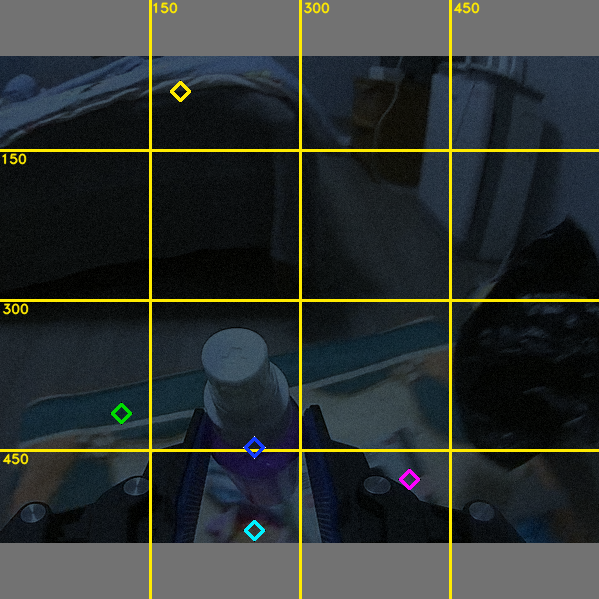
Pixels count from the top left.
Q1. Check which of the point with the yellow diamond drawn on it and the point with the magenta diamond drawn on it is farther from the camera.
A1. the point with the yellow diamond drawn on it

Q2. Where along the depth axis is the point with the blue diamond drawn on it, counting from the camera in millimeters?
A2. 93 mm

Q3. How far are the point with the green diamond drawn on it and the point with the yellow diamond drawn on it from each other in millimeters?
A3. 588 mm

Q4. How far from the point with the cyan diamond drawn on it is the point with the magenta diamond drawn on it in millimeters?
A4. 126 mm

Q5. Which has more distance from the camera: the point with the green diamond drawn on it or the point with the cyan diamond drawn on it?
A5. the point with the green diamond drawn on it

